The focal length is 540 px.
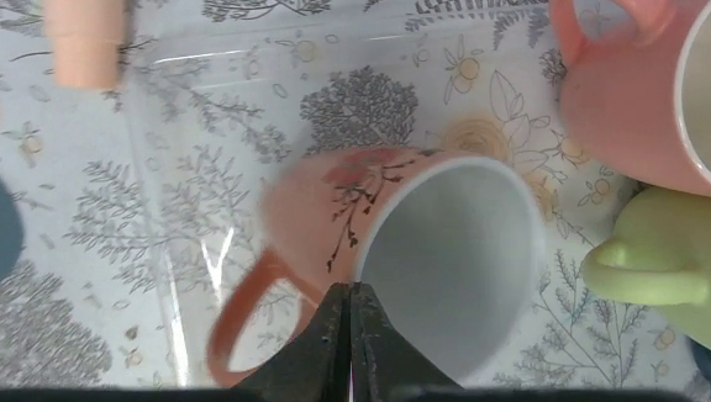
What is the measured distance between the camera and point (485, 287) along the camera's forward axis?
0.18m

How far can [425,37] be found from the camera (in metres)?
0.27

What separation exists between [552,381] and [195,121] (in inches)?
9.46

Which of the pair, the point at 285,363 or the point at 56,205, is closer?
the point at 285,363

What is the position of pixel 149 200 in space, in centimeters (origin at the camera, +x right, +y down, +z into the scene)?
(-10.0, 0.0, 25.9)

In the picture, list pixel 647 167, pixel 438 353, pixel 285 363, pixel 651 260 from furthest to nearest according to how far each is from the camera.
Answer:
pixel 651 260
pixel 647 167
pixel 438 353
pixel 285 363

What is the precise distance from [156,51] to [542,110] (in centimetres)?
19.2

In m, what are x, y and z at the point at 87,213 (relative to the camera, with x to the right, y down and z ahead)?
(-0.129, 0.006, 0.256)

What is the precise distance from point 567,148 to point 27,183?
0.27 meters

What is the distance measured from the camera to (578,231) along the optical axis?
289 mm

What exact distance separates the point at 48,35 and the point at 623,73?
0.23 metres

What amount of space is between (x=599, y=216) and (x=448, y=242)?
14.1 centimetres

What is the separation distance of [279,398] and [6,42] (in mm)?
247

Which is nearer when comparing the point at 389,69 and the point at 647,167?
the point at 647,167

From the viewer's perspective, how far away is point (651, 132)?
19.2 cm

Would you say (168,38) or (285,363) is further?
(168,38)

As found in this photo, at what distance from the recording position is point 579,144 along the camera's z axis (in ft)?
0.90

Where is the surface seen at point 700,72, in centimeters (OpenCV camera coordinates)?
(16.1, -6.0, 25.0)

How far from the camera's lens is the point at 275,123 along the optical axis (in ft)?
0.86

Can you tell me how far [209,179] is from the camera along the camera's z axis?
261mm

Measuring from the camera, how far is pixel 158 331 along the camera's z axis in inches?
10.56

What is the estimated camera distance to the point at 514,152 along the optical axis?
0.28 meters

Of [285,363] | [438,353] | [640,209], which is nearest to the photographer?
[285,363]
